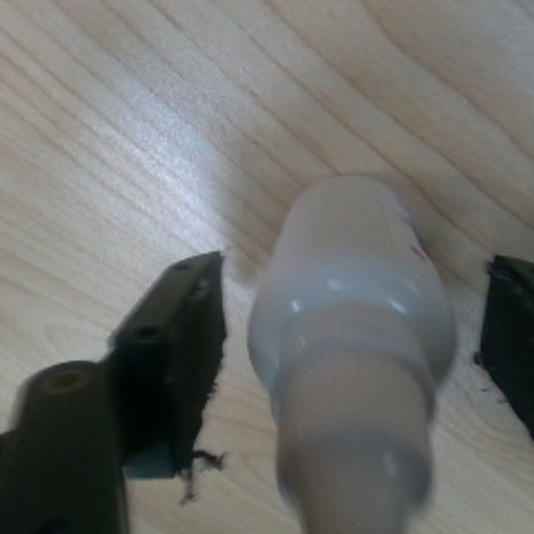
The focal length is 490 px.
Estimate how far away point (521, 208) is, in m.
0.11
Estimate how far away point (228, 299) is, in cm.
12.6
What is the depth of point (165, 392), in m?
0.07
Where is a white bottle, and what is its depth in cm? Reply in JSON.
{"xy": [350, 328], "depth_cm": 6.1}
